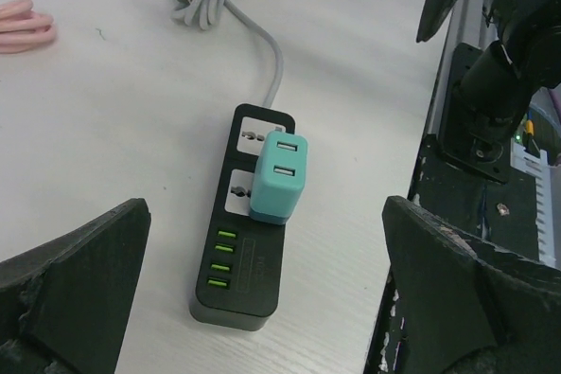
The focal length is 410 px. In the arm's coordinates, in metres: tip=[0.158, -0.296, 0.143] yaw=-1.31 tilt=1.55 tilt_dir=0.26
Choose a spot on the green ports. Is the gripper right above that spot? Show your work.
Green ports: pixel (220, 267)
Going straight down, the gripper lands at: (229, 300)
Error right in the image ≈ -0.006 m
Error up in the image ≈ 0.019 m
Image right, in the arm's axes = (cos(yaw), sin(yaw)) = (cos(-1.31), sin(-1.31)) = (0.258, -0.966)
Image up, in the arm's axes = (-sin(yaw), cos(yaw)) = (0.966, 0.258)
Move = error right × image right + error up × image up = -0.006 × (0.258, -0.966) + 0.019 × (0.966, 0.258) = (0.017, 0.011) m
Target = tip + move = (0.158, -0.296) + (0.017, 0.011) = (0.175, -0.285) m
Length of the move = √(0.017² + 0.011²) = 0.02025 m
Lined up (within 0.02 m)? 0.02025 ≥ 0.02, so no
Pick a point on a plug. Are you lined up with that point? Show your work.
Plug: pixel (277, 176)
Going straight down, the gripper lands at: (229, 300)
Error right in the image ≈ 0.018 m
Error up in the image ≈ 0.054 m
Image right, in the arm's axes = (cos(yaw), sin(yaw)) = (cos(-1.31), sin(-1.31)) = (0.258, -0.966)
Image up, in the arm's axes = (-sin(yaw), cos(yaw)) = (0.966, 0.258)
Move = error right × image right + error up × image up = 0.018 × (0.258, -0.966) + 0.054 × (0.966, 0.258) = (0.057, -0.003) m
Target = tip + move = (0.158, -0.296) + (0.057, -0.003) = (0.215, -0.299) m
Length of the move = √(0.057² + (-0.003)²) = 0.057 m
Lined up (within 0.02 m)? 0.057 ≥ 0.02, so no
